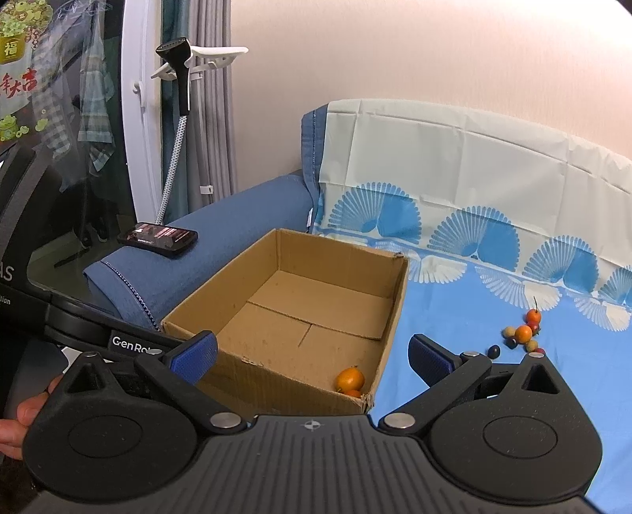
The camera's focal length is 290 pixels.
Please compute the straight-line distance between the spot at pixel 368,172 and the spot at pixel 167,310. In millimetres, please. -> Approximately 620 mm.
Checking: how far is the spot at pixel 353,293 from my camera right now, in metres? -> I'd say 0.593 m.
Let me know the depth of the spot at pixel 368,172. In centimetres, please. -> It's 78.3 cm away.
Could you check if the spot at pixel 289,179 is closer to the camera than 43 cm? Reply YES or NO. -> NO
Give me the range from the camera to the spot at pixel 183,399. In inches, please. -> 2.5 in from the camera.
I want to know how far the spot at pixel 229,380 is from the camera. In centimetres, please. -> Roughly 33.4 cm from the viewpoint.
